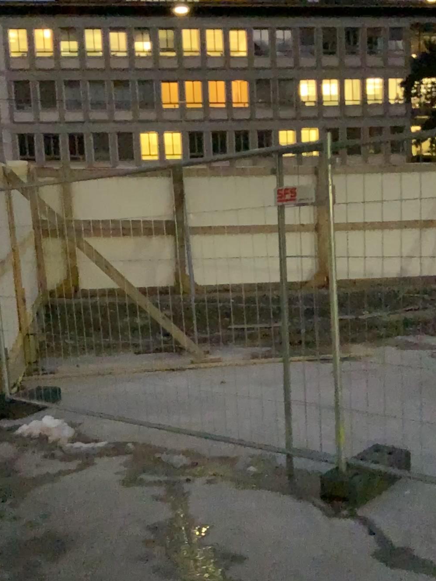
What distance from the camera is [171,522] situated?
3.65 meters

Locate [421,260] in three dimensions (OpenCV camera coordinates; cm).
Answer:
(104, -16, 355)

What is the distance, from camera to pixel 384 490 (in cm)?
393

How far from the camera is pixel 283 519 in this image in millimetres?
3622

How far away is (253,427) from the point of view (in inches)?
173

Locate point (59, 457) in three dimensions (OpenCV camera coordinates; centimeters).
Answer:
(-110, 117, 486)

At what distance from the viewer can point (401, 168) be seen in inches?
140

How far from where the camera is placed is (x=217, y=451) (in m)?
4.64

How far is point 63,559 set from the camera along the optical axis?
3.27 m

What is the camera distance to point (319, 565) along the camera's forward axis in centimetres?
309

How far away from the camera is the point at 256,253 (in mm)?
4183
